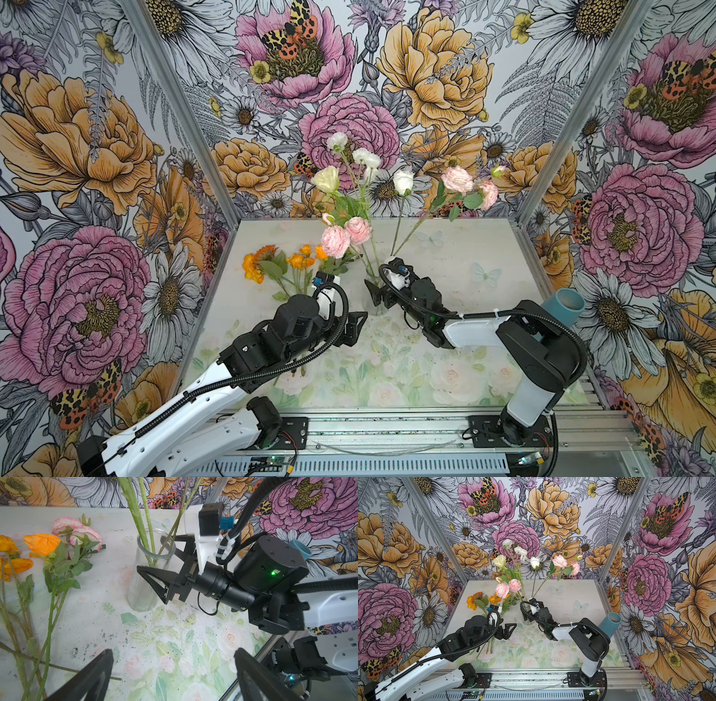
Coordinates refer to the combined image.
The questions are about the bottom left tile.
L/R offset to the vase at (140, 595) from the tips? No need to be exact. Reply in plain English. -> My estimate is 79 mm left.
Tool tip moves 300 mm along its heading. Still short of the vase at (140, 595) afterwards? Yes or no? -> No
